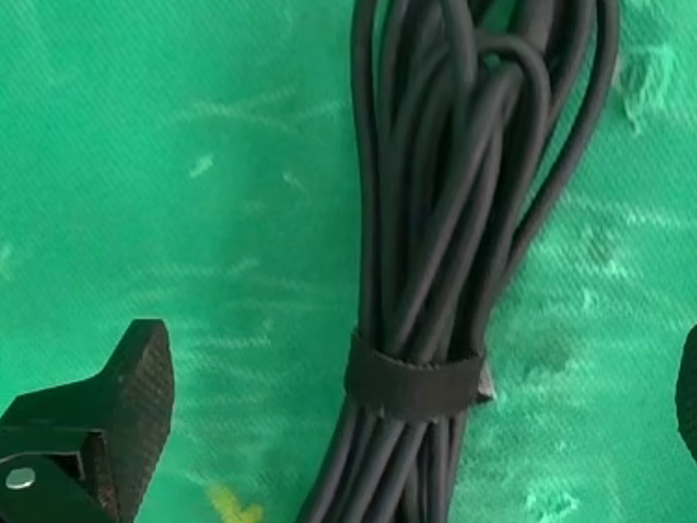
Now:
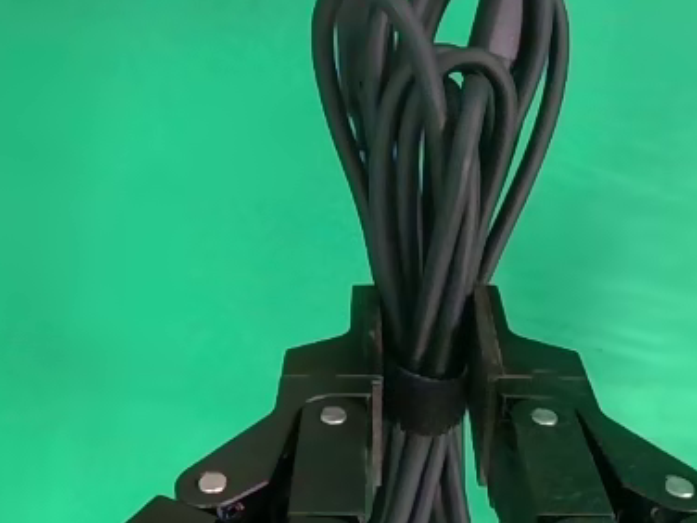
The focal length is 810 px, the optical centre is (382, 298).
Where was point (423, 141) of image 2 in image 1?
moved
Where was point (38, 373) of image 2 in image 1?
out of view
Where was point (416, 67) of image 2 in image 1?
moved
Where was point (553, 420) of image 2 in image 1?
on the gripper
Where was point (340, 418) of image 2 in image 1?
on the gripper
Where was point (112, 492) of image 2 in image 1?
out of view
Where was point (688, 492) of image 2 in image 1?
on the gripper
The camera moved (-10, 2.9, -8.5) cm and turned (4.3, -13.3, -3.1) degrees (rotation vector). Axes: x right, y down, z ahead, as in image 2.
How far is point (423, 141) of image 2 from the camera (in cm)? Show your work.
Same point in image 1: it moved, so can't triangulate
Depth ≈ 14.4 cm
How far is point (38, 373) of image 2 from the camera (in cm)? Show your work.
Same point in image 1: out of view, so can't triangulate
Depth ≈ 29.2 cm
